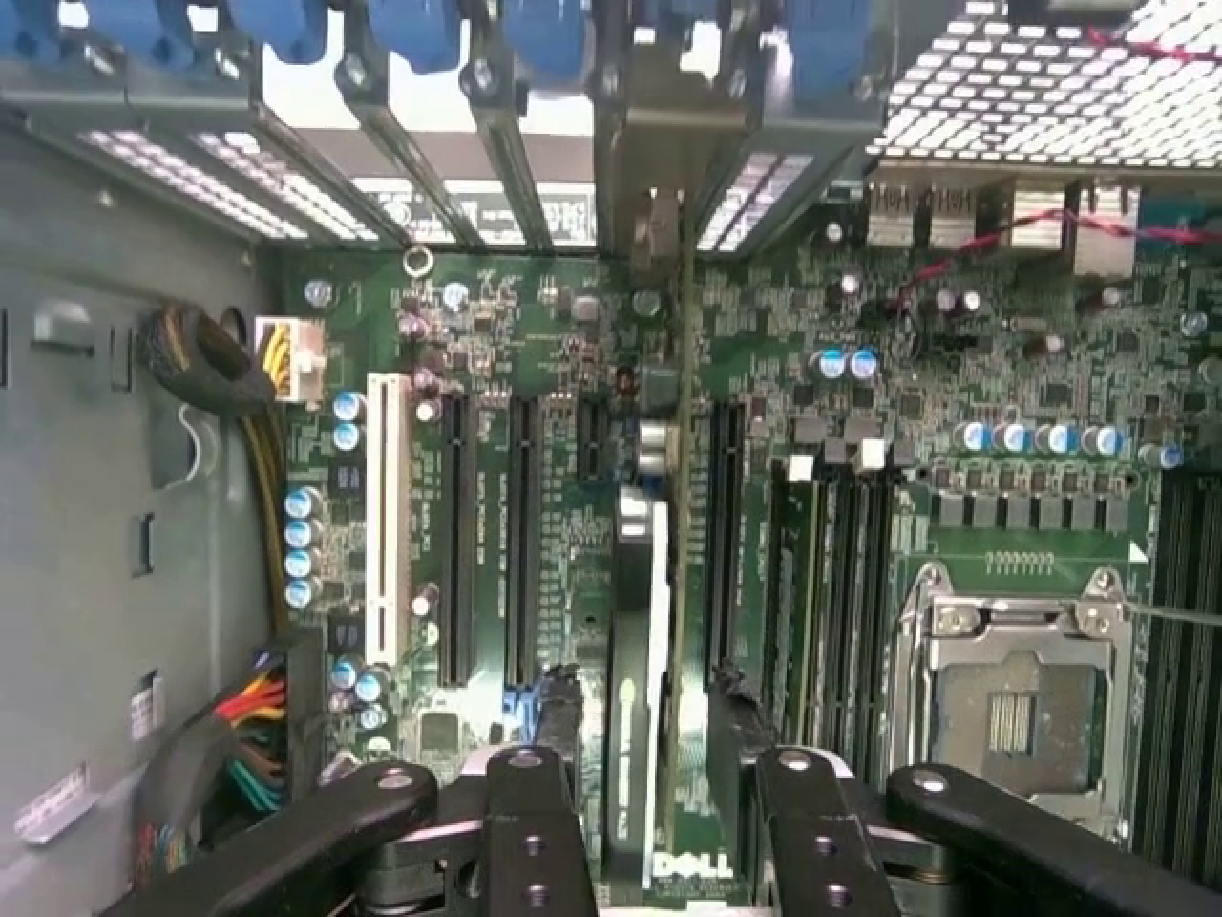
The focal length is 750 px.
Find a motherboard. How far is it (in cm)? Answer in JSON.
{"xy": [898, 476], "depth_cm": 25.1}
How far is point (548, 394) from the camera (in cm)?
26.4
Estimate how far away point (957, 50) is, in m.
0.15
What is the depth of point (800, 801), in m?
0.10
